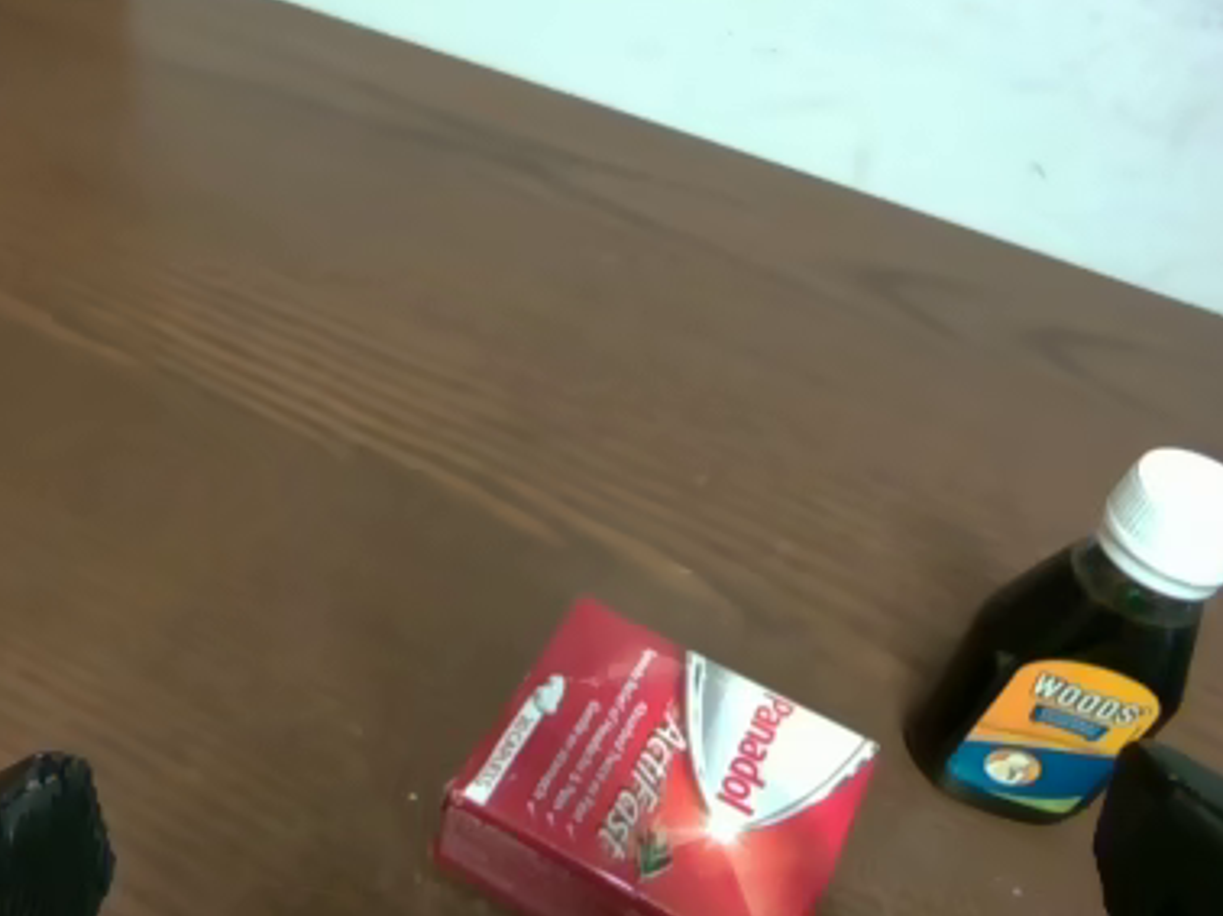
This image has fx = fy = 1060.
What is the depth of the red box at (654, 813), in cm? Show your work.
Real size ≈ 8.1 cm
Endpoints: (493, 732), (820, 896)
Apparent size = √((820 − 493)² + (896 − 732)²) = 366 px
Distance = focal length × real size / apparent size = 1060 × 8.1 / 366 = 23.5 cm
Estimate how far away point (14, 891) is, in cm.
8.1
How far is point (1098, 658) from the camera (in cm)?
25.2
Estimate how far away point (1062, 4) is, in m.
0.517
